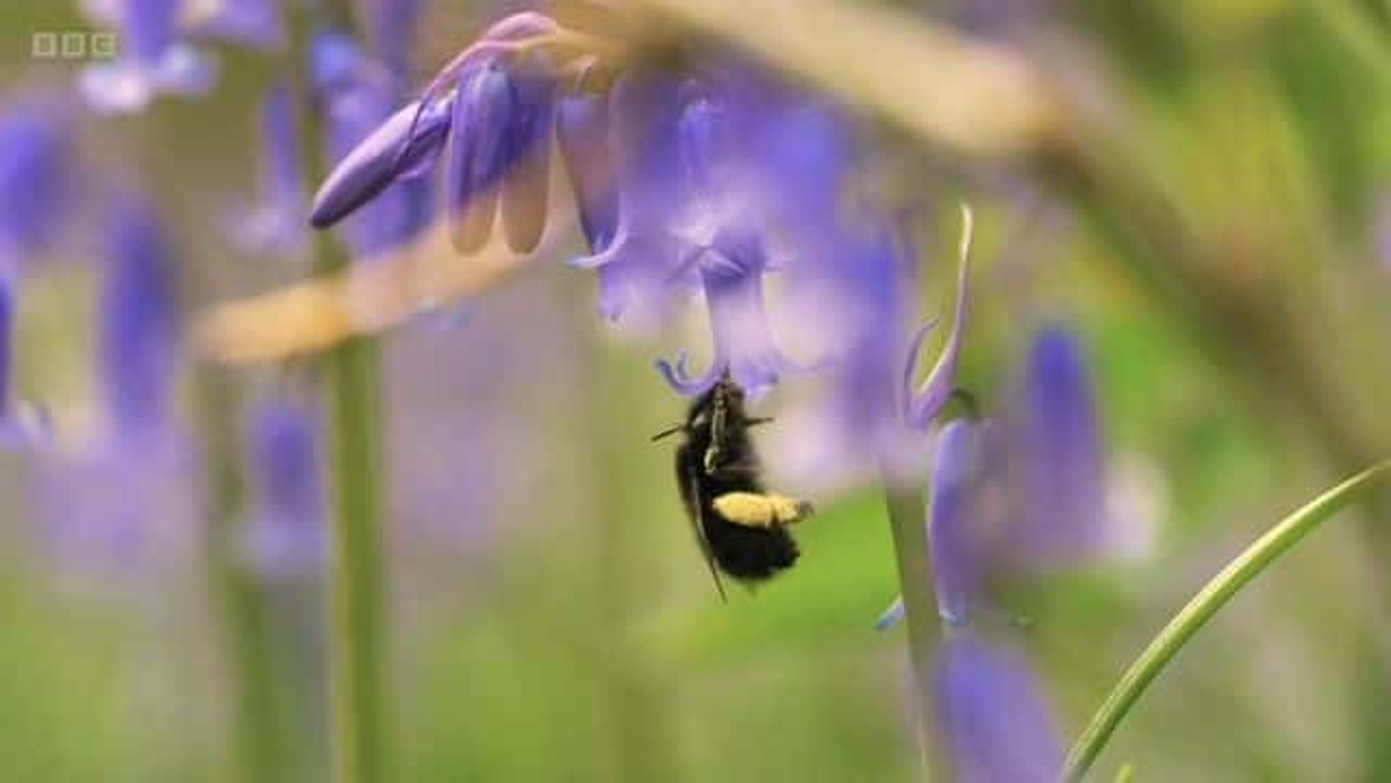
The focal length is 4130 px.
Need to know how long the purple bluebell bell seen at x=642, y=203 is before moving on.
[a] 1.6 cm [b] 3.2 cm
[a]

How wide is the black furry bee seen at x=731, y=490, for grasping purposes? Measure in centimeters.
0.8 cm

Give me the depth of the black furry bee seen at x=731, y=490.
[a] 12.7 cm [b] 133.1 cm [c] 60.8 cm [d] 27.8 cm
[d]

